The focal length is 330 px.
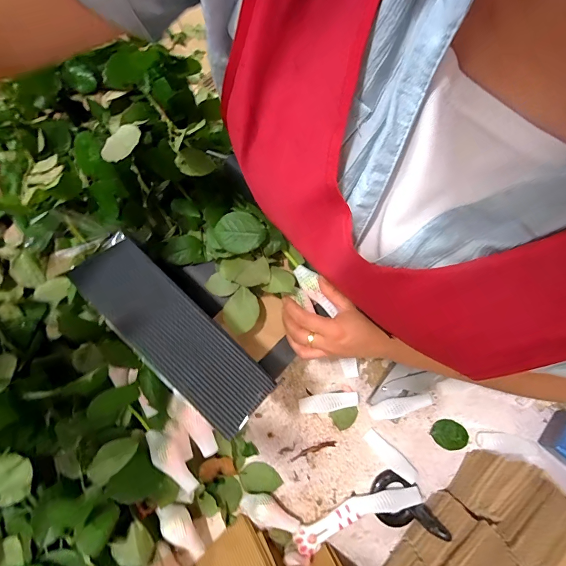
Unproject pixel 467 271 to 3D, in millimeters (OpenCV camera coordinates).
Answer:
(107, -7, 193)

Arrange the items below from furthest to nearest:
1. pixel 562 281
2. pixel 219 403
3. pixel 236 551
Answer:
pixel 236 551, pixel 219 403, pixel 562 281

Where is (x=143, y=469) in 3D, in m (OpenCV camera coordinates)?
(-0.163, 0.218, 0.387)

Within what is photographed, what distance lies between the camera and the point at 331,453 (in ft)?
1.589

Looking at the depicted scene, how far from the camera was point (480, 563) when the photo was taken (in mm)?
344

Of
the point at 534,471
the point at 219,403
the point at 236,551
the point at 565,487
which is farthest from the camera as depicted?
the point at 565,487

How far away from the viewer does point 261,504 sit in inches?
17.47

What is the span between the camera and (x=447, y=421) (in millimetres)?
499

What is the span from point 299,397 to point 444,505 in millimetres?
233

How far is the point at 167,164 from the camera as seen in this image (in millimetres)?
420

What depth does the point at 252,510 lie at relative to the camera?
0.439 m

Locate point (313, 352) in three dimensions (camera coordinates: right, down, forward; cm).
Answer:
(3.6, 8.3, 39.8)

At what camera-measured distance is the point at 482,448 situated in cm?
48.4

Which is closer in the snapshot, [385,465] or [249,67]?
[249,67]

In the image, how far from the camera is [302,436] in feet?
1.610

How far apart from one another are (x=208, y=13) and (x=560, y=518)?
489mm

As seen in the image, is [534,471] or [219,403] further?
[534,471]

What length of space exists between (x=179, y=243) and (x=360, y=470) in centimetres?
41.1

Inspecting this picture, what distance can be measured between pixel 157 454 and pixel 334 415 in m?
0.245

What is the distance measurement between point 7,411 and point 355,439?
1.456 feet

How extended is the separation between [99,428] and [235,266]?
0.255 meters

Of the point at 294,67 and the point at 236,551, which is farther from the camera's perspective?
the point at 236,551

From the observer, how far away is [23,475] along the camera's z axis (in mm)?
381
